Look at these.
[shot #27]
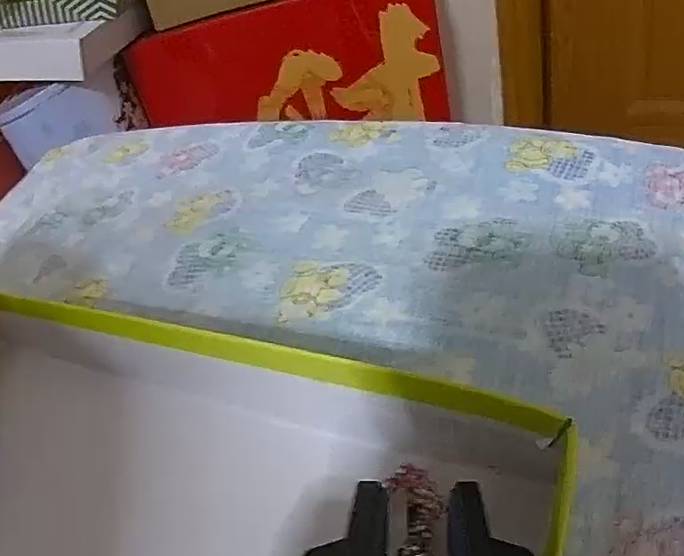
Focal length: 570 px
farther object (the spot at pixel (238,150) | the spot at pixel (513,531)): the spot at pixel (238,150)
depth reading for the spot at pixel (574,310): 0.169m
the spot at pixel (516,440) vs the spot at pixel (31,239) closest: the spot at pixel (516,440)
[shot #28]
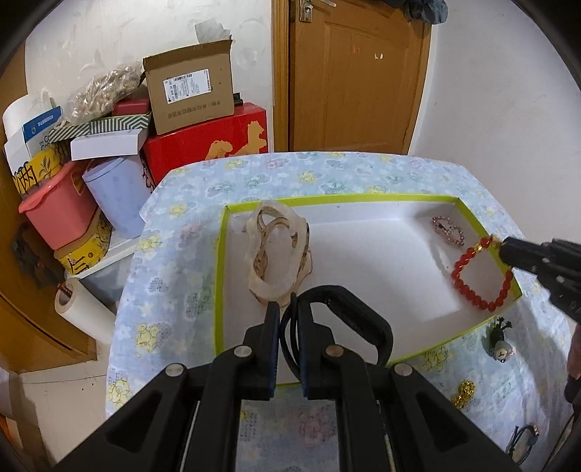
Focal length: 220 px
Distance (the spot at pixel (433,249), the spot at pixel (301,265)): 0.152m
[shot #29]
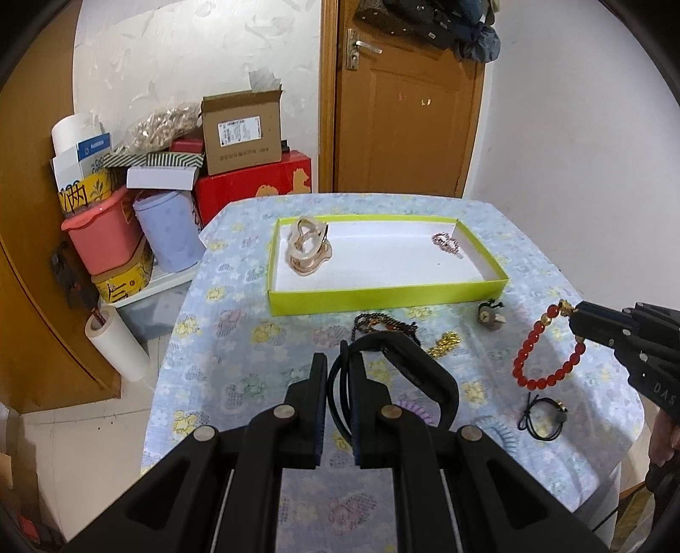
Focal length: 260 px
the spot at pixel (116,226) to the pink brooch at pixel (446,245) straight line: 0.812m
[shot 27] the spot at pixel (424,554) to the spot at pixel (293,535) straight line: 0.038m
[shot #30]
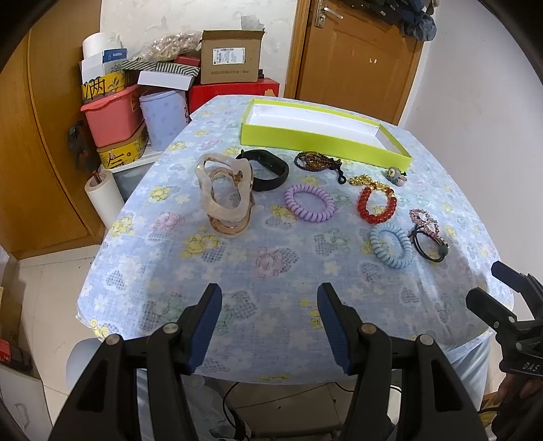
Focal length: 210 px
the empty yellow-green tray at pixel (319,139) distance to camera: 0.262m
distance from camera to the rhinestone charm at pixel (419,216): 0.224m
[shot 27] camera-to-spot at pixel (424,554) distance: 0.114m
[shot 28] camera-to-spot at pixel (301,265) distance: 0.160m
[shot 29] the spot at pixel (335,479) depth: 0.148m
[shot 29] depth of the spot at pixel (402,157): 1.071m
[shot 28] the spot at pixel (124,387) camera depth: 0.112m
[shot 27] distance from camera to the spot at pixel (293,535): 0.135m
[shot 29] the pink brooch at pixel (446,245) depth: 0.361m
